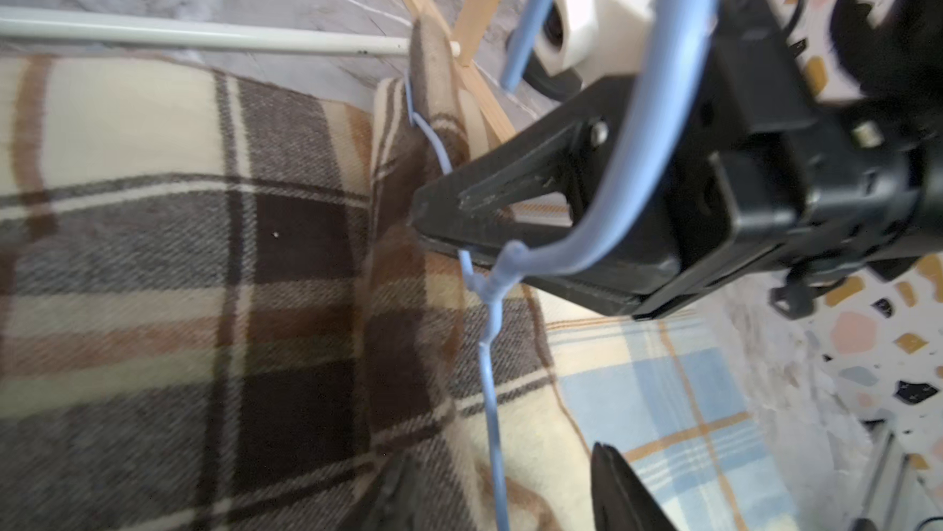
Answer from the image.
Quick one: lateral offset from the jaws to the rack bar seen at 195,35? [mm] Roughly is fine. Answer in JSON. Positive means right.
Answer:
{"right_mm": -198}
How far is the scarf seen at 166,261 displaced sideways from the gripper fingers? [mm] Roughly is fine. Answer in JSON. Use signs: + is right.
Answer:
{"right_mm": -139}
distance from camera to the scarf seen at 166,261? [mm] Roughly is fine. Answer in JSON.
Answer:
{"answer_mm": 147}
up or down in the picture so the gripper points at the scarf seen at 166,261
Answer in JSON.
Answer:
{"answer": "up"}
Would the hand remain short of the rack bar seen at 195,35 following a 400 mm forward move along its axis? Answer in JSON.
Answer:
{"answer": false}
